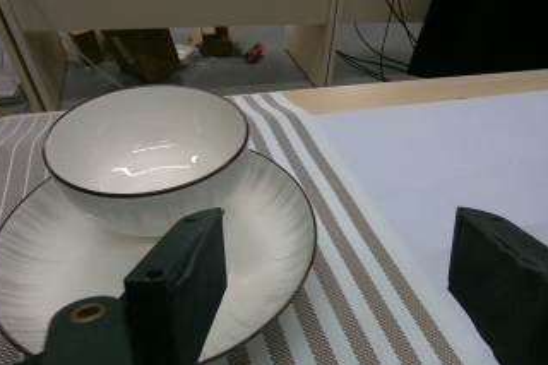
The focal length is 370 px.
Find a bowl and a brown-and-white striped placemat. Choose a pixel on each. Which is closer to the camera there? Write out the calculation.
Bowl: pixel (144, 149), depth ≈ 25.3 cm
Brown-and-white striped placemat: pixel (367, 347), depth ≈ 21.3 cm
Compare the depths: 21.3 < 25.3
Answer: brown-and-white striped placemat
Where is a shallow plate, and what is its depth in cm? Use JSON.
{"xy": [60, 261], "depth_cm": 22.3}
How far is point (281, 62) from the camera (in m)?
2.09
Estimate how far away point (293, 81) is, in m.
1.93
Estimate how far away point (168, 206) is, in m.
0.19
